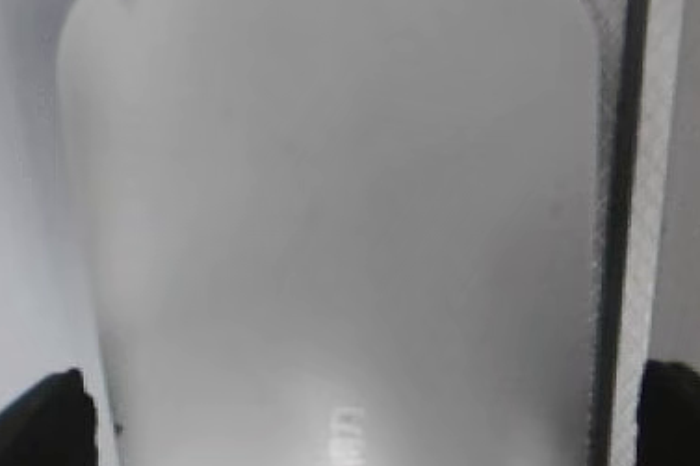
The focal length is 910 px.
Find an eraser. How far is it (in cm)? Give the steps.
Location: (338, 325)
Opposite edges: (99, 323), (593, 323)
Apparent size = 593 − 99 = 494 px
True size ≈ 6.4 cm
Distance = focal length × true size / apparent size = 910 × 6.4 / 494 = 11.8 cm
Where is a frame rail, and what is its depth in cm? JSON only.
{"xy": [624, 103], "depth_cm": 13.1}
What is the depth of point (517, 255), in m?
0.114
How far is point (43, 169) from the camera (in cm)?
14.1
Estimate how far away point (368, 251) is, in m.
0.112
